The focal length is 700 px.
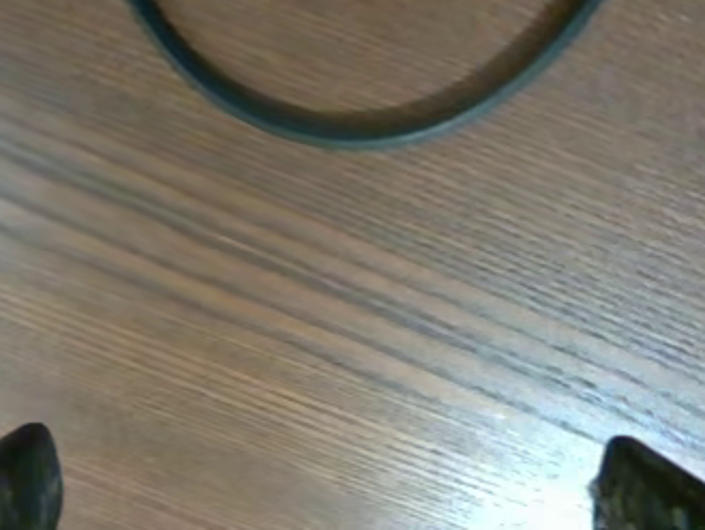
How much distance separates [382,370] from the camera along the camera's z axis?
19.7 centimetres

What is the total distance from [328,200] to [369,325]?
3.7cm

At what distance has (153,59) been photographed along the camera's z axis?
0.17 meters

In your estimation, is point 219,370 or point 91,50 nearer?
point 91,50

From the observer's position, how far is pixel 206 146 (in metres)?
0.18

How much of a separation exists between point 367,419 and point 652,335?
8.1 centimetres

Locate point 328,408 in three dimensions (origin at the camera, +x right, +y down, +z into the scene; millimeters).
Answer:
(-7, 41, 202)

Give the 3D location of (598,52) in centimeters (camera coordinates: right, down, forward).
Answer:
(5.9, -5.1, 16.5)

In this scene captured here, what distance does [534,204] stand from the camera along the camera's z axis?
0.18 meters

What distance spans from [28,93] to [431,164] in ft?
0.35

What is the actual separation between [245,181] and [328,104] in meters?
0.03

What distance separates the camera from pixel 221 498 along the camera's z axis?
0.709 feet

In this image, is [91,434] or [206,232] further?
[91,434]

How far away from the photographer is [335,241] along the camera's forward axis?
0.608 ft

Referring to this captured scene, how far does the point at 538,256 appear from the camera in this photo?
0.599 ft

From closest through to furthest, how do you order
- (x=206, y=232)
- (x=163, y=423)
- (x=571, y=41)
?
(x=571, y=41)
(x=206, y=232)
(x=163, y=423)

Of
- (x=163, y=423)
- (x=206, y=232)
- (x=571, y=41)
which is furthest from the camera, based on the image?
(x=163, y=423)

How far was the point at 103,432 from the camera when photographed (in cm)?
21.1

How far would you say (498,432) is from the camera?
201 millimetres

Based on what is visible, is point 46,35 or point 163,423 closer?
point 46,35

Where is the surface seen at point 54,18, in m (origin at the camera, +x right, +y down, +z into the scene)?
(-0.076, -0.063, 0.171)

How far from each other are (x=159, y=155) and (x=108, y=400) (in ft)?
0.25

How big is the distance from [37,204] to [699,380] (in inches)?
7.33
